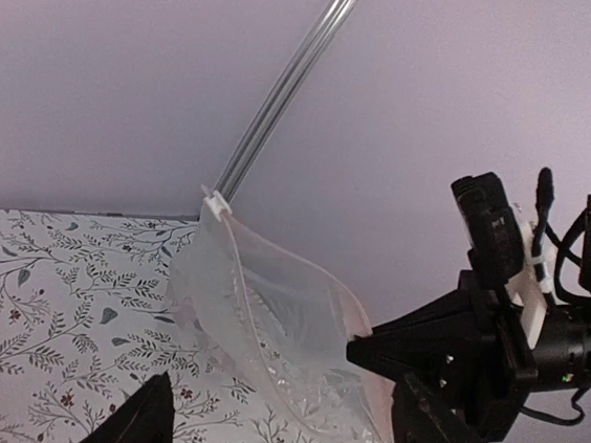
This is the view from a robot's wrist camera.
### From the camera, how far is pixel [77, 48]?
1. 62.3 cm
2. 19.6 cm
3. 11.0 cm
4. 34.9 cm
4.

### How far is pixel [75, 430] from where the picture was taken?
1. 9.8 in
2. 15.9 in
1.

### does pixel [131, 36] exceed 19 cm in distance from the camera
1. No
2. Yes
2.

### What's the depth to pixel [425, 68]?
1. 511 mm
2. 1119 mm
1.

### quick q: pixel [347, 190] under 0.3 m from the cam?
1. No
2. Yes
1.

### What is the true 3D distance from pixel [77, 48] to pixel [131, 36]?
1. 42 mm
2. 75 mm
2.

